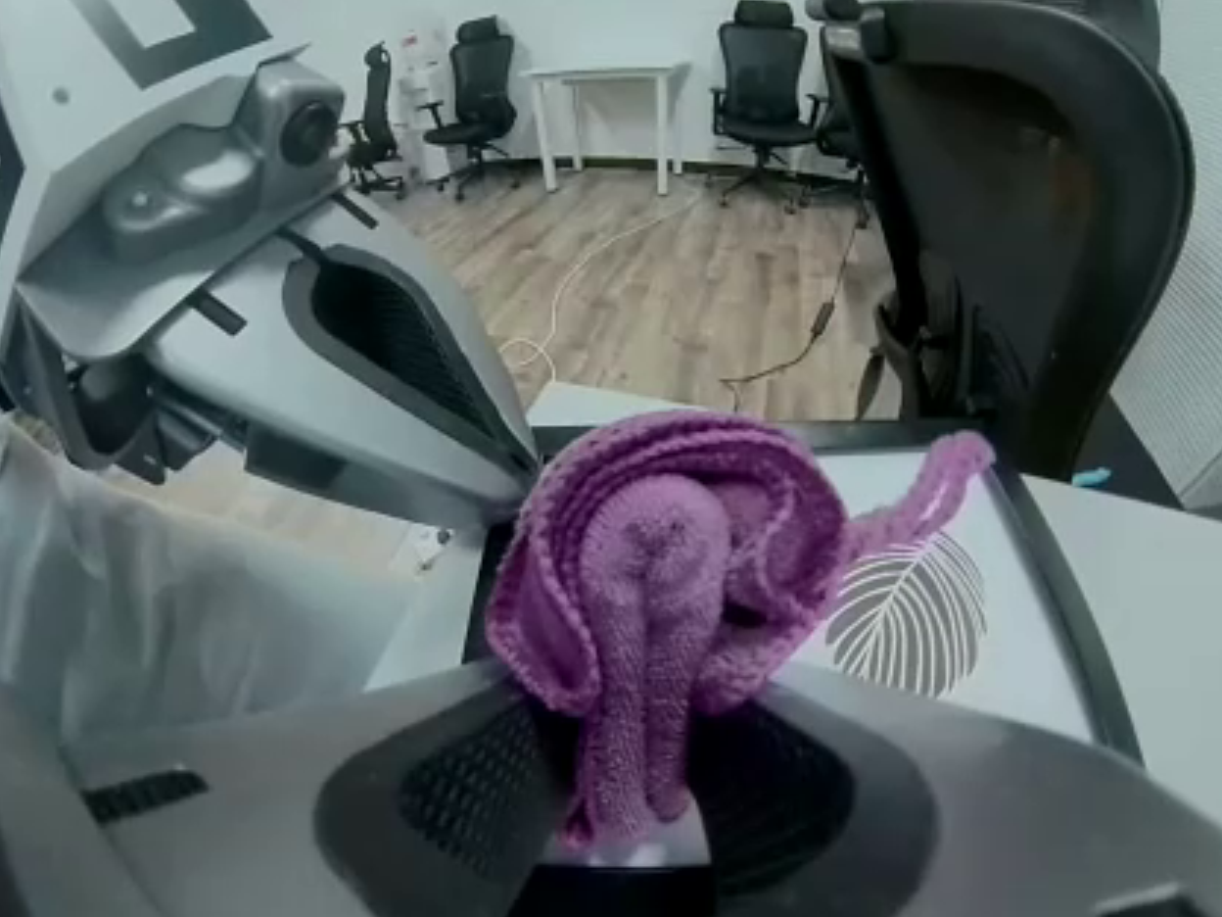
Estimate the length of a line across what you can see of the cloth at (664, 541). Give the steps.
Real size ≈ 6.0 cm
Endpoints: (565, 450), (788, 655)
Size in the image = √((788 − 565)² + (655 − 450)²) = 303 px
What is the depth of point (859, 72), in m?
0.422
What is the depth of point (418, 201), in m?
2.730
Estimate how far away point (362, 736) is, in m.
0.056
